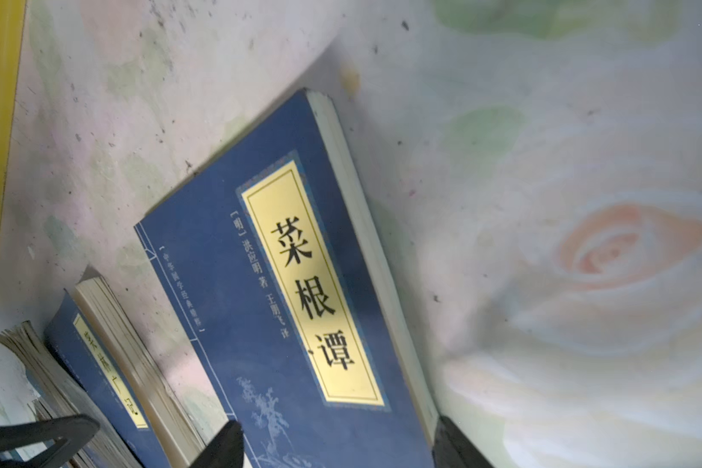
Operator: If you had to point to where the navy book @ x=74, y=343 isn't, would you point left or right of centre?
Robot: right
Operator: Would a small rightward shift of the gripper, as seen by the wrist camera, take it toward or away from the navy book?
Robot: away from
